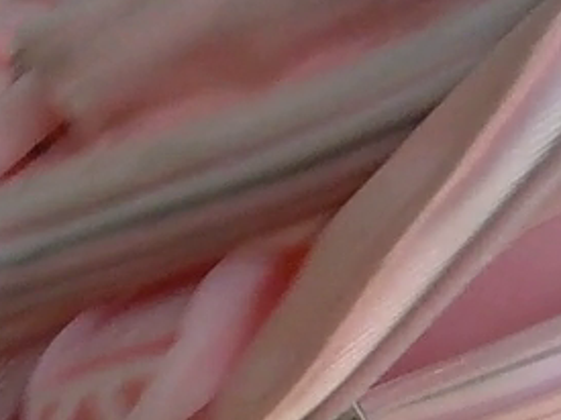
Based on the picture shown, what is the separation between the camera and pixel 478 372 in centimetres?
8.9

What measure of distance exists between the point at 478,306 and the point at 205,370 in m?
0.03

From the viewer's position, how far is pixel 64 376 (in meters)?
0.10

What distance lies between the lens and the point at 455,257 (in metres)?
0.08

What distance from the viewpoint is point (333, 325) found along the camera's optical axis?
80mm

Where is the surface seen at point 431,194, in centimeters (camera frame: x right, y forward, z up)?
(1.4, 7.5, 0.1)

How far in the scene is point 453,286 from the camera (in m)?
0.08

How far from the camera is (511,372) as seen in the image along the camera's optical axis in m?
0.09

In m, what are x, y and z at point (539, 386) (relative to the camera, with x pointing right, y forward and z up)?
(0.029, 0.089, -0.020)

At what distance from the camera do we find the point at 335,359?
0.263 ft

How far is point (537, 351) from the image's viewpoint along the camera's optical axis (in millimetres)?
88

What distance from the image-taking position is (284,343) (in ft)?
0.27

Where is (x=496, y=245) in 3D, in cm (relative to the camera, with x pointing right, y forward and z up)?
(2.1, 7.8, -0.3)

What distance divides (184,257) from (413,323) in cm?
3.6
